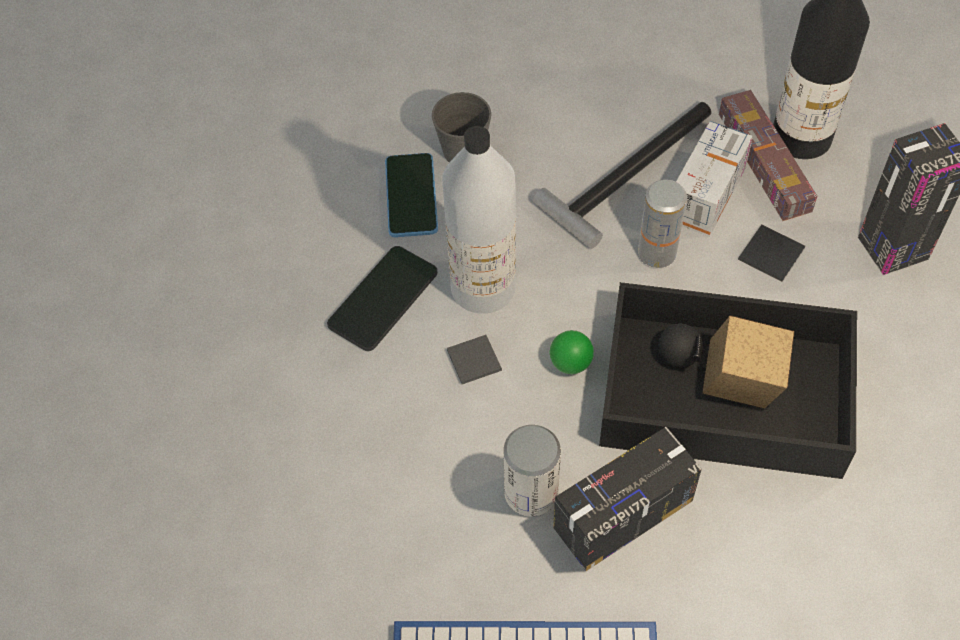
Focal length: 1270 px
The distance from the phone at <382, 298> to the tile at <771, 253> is 0.53 m.
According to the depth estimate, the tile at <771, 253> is 1.74 m from the camera.
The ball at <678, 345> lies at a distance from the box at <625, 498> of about 0.24 m.
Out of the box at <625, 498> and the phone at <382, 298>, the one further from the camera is the phone.
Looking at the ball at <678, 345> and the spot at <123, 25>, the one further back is the spot at <123, 25>.
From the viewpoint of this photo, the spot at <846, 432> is 1.53 m away.
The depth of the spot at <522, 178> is 1.82 m.
